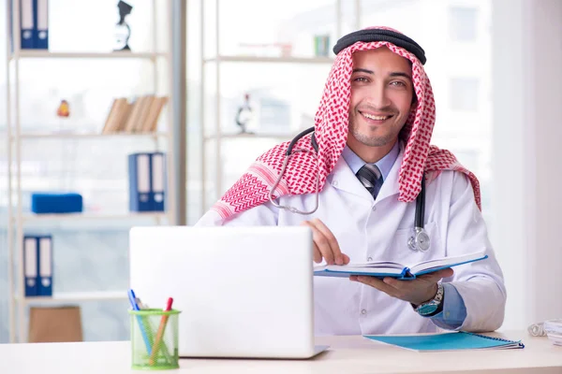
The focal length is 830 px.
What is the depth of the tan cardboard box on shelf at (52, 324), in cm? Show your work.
Edges: (29, 325), (81, 324)
Actual span across the line of sight: about 27.3 cm
Span in pixels = sqrt((81 - 29)^2 + (325 - 324)^2) = 52 px
Depth = focal length * actual span / span in pixels = 830 * 27.3 / 52 = 435.8 cm
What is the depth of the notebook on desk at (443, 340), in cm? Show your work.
Edges: (375, 341), (520, 341)
Actual span across the line of sight: about 33.4 cm
Span in pixels = 520 - 375 = 145 px
Depth = focal length * actual span / span in pixels = 830 * 33.4 / 145 = 191.2 cm
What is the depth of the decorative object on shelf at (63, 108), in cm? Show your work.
Edges: (63, 99), (63, 117)
Actual span across the line of sight: about 9.6 cm
Span in pixels = 117 - 99 = 18 px
Depth = focal length * actual span / span in pixels = 830 * 9.6 / 18 = 442.7 cm
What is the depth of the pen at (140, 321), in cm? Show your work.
Edges: (129, 288), (151, 351)
Actual span across the line of sight: about 12.9 cm
Span in pixels = sqrt((151 - 129)^2 + (351 - 288)^2) = 67 px
Depth = focal length * actual span / span in pixels = 830 * 12.9 / 67 = 159.8 cm
